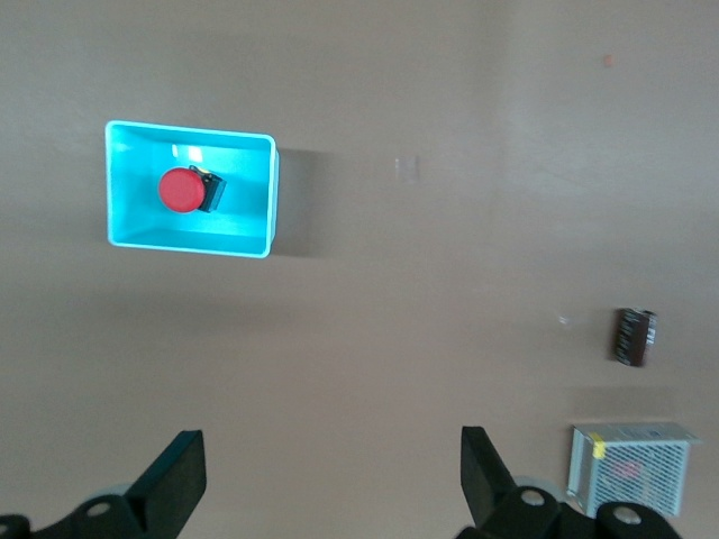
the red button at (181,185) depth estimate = 0.372 meters
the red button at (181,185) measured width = 0.038 meters
